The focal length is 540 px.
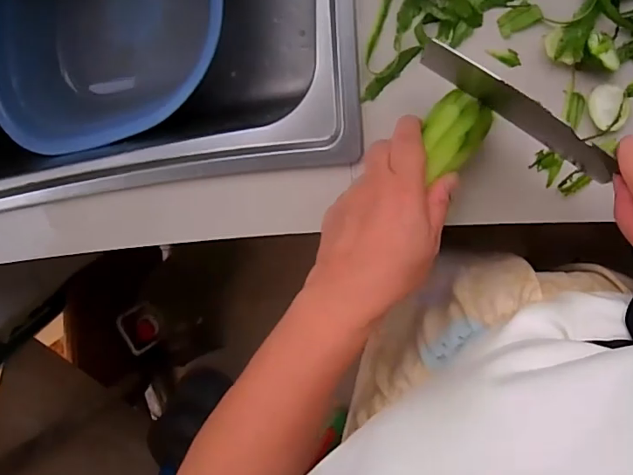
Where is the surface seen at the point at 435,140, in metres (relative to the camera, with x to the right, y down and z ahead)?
(0.080, -0.068, 0.362)

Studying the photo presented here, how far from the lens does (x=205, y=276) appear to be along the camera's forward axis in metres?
1.29

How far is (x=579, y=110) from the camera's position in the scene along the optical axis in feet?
1.22

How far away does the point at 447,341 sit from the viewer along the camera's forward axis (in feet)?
1.20

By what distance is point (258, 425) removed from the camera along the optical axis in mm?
319

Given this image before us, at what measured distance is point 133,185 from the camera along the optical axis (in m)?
0.45

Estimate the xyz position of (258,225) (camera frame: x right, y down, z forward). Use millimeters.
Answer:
(-47, -10, 430)

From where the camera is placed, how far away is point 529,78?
0.37 meters

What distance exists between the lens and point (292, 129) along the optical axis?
0.42m

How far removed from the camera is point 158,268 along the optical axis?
119.1cm

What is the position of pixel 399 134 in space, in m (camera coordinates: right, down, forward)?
(0.056, -0.073, 0.368)

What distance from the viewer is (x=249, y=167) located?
0.43 metres
